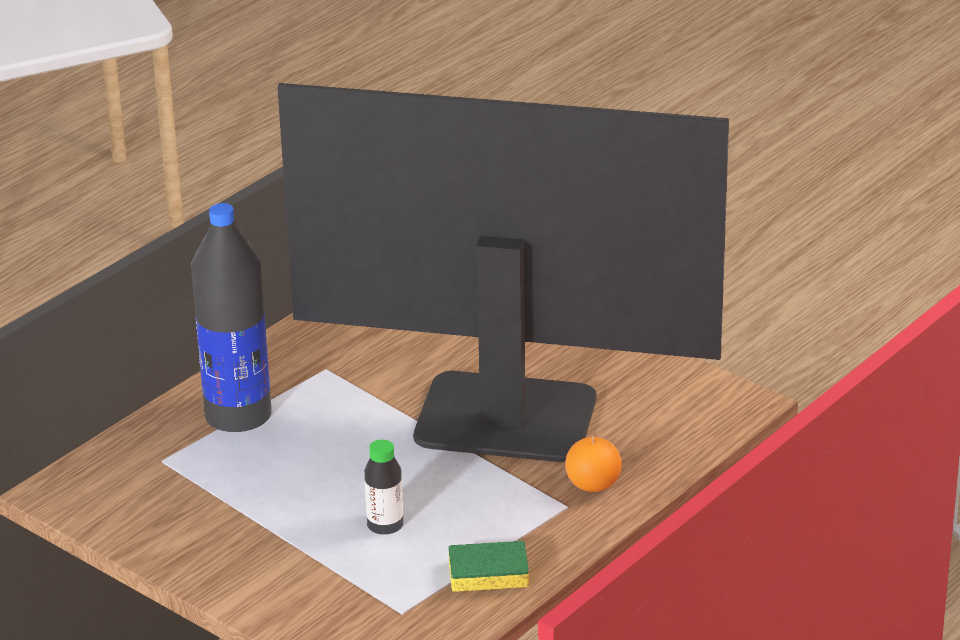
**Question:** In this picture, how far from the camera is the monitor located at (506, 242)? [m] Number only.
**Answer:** 3.40

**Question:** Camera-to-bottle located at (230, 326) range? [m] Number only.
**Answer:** 3.47

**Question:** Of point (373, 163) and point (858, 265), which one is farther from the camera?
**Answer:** point (858, 265)

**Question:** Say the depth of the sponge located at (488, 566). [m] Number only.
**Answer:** 3.27

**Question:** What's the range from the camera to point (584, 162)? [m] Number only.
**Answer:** 3.33

